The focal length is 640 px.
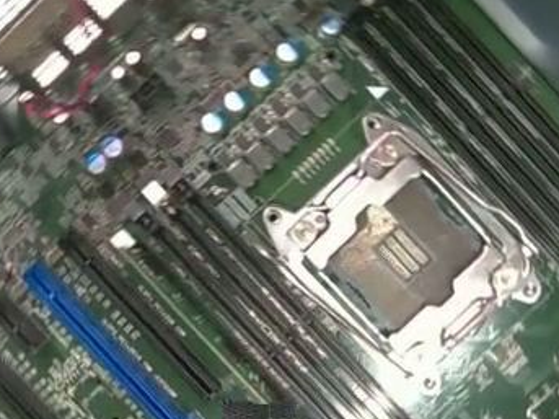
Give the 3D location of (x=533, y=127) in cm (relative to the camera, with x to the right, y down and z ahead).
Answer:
(10.3, -3.3, 27.0)

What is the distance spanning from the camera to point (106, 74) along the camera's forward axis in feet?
0.86

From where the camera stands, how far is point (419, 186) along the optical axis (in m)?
0.27

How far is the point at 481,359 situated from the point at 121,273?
15.4cm

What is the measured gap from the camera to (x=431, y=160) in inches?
10.44

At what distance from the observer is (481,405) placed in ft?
0.89

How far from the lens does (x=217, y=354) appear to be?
266 millimetres

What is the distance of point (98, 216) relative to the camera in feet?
0.87

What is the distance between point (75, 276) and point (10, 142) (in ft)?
0.20

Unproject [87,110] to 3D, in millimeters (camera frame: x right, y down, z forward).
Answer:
(-79, -41, 259)

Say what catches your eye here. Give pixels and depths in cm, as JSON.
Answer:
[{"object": "CPU socket", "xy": [398, 251], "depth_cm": 26.7}]

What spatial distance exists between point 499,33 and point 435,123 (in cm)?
4.6

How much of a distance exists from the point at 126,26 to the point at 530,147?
0.561 feet

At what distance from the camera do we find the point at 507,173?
27.0cm

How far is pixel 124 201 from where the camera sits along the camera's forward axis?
264 millimetres
